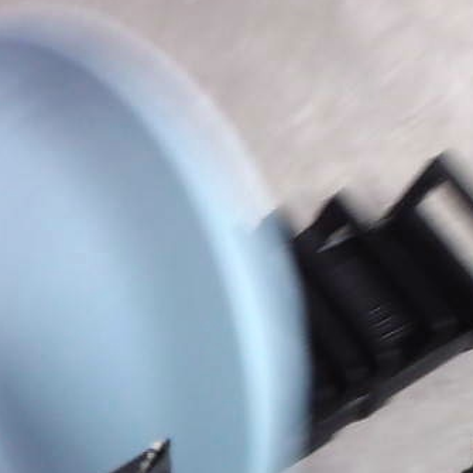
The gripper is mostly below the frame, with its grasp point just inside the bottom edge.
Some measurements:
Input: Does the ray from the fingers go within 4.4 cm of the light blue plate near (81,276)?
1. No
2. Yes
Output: 1
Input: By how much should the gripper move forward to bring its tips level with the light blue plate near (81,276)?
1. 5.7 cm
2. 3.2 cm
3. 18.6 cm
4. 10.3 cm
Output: 4
